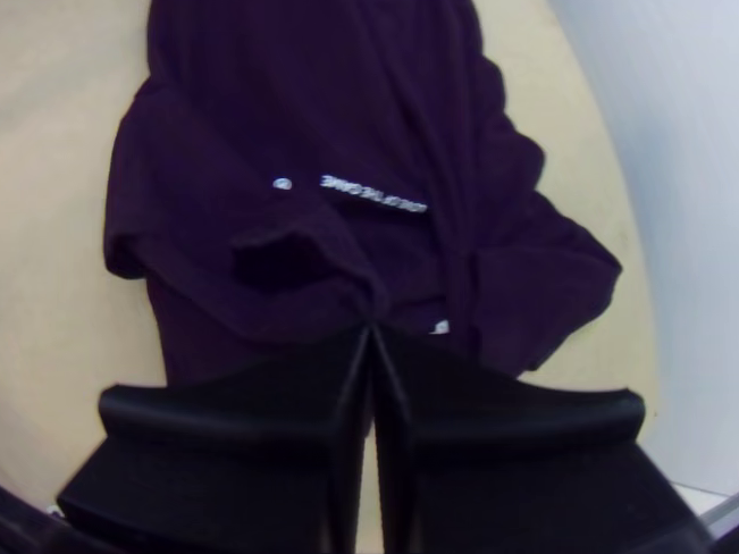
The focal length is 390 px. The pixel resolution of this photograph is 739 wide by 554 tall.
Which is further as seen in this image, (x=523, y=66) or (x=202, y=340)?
(x=523, y=66)

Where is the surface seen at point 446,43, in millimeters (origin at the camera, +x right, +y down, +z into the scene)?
(66, -197, 285)

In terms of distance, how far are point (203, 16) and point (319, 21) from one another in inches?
3.60

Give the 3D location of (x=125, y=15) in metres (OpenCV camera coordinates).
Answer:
(-0.201, -0.204, 0.215)

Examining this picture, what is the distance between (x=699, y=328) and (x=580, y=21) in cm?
53.3

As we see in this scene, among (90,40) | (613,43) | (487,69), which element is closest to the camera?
(90,40)

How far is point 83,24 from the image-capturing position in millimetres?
202

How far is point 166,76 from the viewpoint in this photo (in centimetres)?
21.8

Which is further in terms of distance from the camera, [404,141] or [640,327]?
[640,327]

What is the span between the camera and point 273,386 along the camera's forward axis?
56 millimetres

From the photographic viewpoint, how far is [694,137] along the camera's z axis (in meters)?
0.373

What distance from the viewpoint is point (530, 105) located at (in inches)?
14.01

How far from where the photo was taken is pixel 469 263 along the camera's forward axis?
29.0 centimetres

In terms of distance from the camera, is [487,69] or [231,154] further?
[487,69]

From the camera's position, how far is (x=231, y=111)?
23.5 centimetres

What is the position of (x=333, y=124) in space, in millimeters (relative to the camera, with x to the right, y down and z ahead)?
(-26, -108, 261)

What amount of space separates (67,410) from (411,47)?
15.67 inches

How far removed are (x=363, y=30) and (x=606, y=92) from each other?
0.439m

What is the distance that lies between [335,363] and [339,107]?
0.241 metres

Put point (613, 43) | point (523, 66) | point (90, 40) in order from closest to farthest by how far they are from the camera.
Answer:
point (90, 40) < point (523, 66) < point (613, 43)

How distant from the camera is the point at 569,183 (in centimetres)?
37.3

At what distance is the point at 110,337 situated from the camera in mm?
225

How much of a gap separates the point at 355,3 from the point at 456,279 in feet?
0.777
